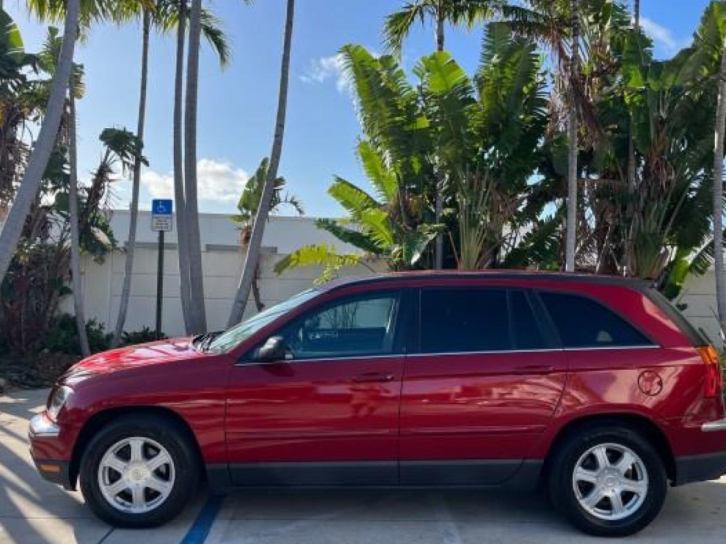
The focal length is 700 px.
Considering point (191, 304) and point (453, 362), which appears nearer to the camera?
point (453, 362)

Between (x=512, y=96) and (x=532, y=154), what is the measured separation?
1022 mm

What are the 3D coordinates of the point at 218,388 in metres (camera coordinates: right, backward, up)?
(-0.95, -4.68, -0.77)

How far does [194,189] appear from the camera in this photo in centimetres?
1101

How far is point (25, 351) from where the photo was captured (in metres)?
11.2

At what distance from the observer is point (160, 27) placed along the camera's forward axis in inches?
509

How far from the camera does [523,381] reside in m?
4.68

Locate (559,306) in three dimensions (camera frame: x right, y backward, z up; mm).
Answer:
(1371, -4893, -239)

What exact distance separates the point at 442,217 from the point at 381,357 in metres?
7.23

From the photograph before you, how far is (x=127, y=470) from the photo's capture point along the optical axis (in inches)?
187

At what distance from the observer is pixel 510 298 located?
492 cm

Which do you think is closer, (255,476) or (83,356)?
(255,476)

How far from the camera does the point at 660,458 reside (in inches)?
187

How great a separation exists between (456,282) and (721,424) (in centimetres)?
203

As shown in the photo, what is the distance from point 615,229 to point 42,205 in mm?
9376

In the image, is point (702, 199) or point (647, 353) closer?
point (647, 353)

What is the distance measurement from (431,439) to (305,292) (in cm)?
146

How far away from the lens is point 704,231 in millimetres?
10960

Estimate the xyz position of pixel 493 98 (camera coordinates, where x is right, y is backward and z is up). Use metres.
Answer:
(2.06, -11.06, 2.75)

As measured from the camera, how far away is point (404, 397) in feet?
15.3

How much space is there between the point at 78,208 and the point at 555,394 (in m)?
9.33
